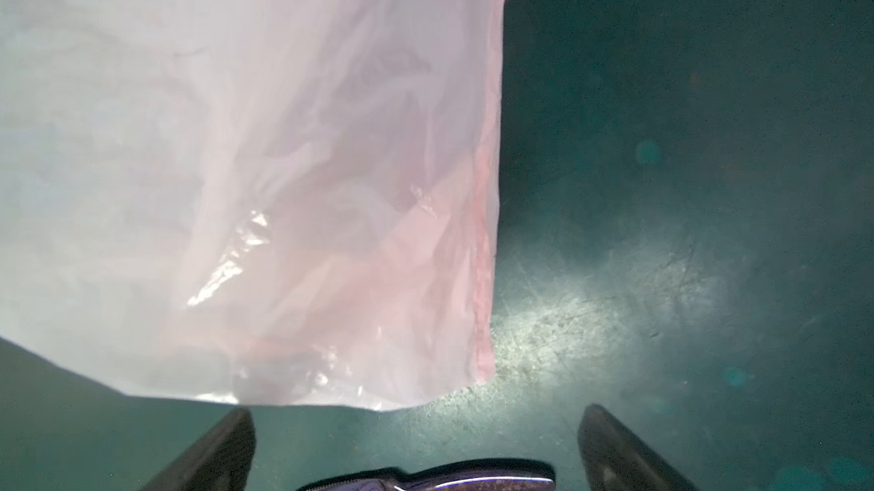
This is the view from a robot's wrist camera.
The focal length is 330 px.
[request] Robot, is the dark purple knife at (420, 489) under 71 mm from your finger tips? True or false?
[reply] false
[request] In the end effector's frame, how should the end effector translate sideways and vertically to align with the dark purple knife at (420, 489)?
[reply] right 7 mm, down 153 mm
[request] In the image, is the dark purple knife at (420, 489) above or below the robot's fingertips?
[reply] below
